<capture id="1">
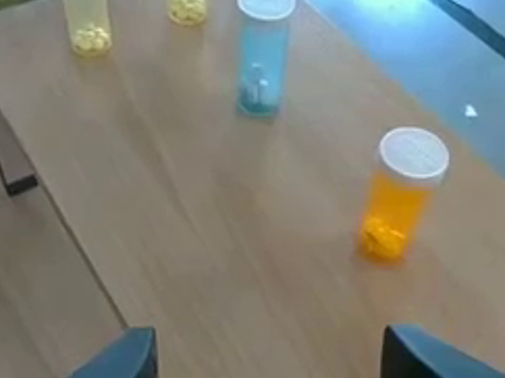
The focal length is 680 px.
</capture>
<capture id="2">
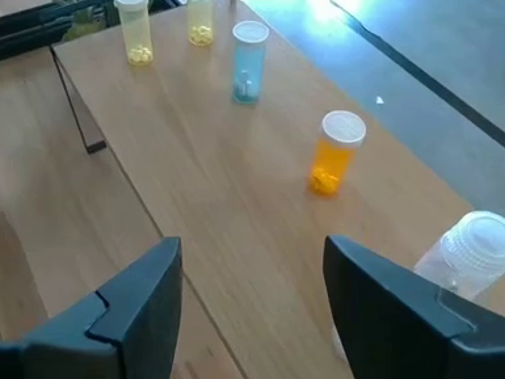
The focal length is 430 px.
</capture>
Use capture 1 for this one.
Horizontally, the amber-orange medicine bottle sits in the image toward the right.
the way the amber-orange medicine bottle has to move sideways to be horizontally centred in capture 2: left.
